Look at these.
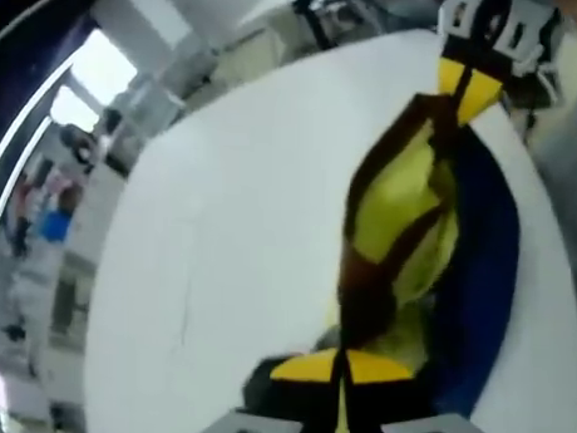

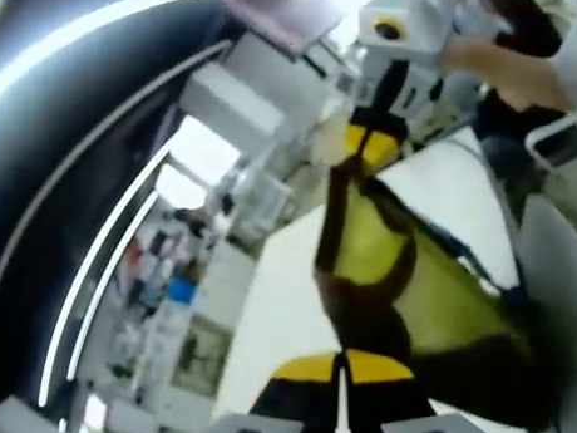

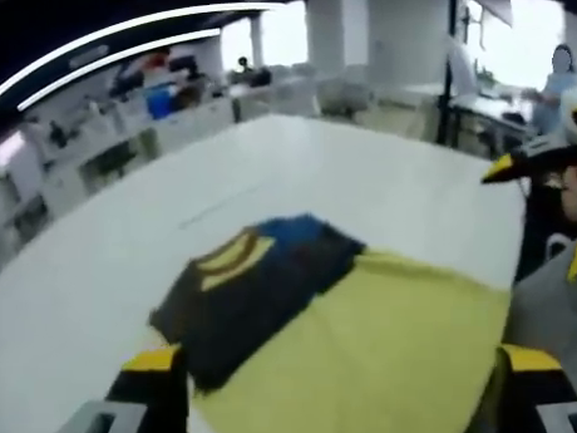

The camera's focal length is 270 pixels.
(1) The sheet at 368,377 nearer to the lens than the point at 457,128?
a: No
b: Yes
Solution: b
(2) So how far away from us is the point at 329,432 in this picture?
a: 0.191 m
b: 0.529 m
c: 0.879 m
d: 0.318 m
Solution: a
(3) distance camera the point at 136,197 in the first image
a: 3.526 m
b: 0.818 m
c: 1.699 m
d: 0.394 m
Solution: b
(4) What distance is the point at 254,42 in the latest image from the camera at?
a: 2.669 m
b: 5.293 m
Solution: b
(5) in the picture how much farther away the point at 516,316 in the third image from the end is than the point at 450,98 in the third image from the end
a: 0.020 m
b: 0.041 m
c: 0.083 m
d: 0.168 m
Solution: b
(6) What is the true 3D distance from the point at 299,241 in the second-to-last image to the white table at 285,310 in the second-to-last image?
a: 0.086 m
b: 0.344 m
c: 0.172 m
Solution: b
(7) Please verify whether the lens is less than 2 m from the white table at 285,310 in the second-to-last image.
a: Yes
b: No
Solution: a
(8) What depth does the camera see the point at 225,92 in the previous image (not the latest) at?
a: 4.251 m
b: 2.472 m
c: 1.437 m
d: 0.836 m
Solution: a
